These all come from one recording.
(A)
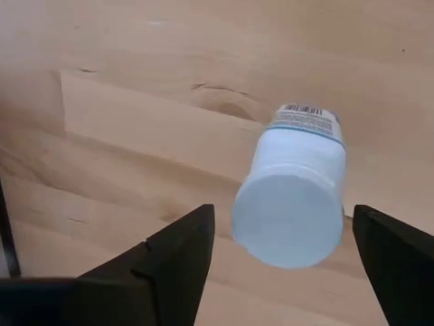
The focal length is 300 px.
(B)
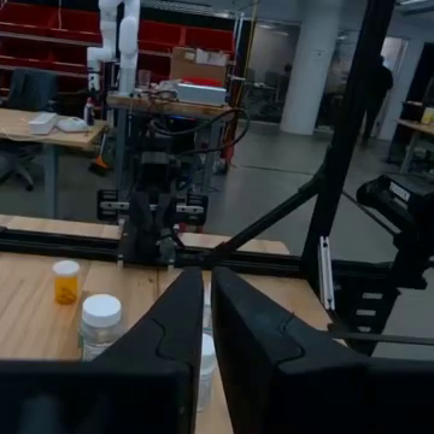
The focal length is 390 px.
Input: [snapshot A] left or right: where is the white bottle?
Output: right
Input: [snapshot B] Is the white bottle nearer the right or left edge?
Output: left
